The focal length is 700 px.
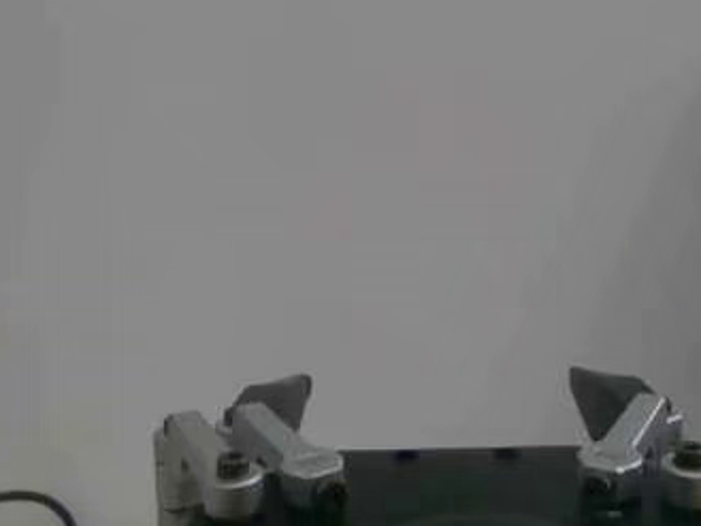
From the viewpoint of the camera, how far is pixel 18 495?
588 millimetres

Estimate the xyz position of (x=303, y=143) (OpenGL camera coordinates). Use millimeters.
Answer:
(-39, 103, -609)

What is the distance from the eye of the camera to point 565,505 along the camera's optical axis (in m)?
0.14

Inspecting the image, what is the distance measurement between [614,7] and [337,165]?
304mm

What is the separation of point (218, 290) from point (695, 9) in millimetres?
519

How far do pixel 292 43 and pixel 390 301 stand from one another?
9.40 inches

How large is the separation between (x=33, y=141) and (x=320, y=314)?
27.5cm

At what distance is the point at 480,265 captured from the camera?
0.62 metres

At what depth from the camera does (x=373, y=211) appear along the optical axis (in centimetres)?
61.2

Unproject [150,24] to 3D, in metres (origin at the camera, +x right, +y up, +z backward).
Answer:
(-0.167, 0.201, -0.603)

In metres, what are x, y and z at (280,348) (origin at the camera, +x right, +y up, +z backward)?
(-0.058, -0.071, -0.606)

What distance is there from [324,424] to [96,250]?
0.24 metres

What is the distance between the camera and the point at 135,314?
60.0 centimetres

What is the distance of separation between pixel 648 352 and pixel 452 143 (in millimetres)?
264

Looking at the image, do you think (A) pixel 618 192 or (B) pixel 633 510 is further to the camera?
(A) pixel 618 192

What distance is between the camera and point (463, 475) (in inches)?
6.26

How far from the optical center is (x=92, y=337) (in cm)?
59.8

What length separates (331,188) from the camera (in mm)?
611

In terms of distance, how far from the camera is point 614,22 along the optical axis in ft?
2.07

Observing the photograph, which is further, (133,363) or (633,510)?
(133,363)

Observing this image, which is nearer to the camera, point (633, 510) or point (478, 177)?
point (633, 510)
